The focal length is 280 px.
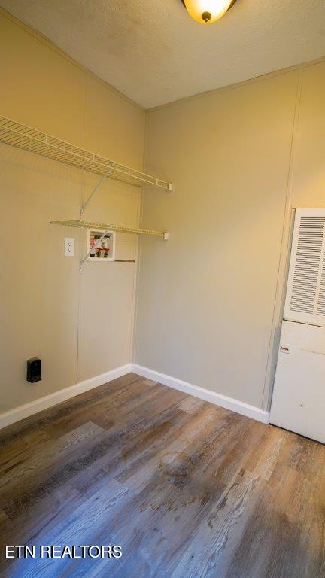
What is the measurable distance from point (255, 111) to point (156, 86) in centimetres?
81

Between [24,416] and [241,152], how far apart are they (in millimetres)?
2508

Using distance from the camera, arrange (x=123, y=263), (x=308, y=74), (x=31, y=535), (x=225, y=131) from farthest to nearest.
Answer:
(x=123, y=263) → (x=225, y=131) → (x=308, y=74) → (x=31, y=535)

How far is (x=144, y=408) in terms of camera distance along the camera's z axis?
7.43 ft

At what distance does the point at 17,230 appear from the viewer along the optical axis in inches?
72.4

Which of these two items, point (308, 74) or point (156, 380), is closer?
point (308, 74)

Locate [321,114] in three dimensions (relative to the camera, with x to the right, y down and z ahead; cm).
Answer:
(103, -113, 184)

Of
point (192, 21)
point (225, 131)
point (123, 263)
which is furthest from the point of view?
point (123, 263)

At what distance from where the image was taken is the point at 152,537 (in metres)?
1.25

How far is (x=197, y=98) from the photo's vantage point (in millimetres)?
2336

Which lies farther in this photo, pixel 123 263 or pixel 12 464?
pixel 123 263

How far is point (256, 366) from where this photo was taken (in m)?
2.18

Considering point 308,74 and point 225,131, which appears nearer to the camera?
point 308,74

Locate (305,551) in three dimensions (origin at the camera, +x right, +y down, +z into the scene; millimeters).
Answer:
(624, 1141, 1238)

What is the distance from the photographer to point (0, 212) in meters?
1.74

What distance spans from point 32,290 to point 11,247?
0.32 m

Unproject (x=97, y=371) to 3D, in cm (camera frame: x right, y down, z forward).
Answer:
(-59, 75, 257)

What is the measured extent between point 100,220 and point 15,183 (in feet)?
2.35

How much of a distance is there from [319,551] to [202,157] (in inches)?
98.8

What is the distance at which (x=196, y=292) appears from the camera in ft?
8.04

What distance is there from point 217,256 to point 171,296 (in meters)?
0.57

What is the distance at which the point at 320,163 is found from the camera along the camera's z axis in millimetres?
1863

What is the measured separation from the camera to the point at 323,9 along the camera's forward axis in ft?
4.77
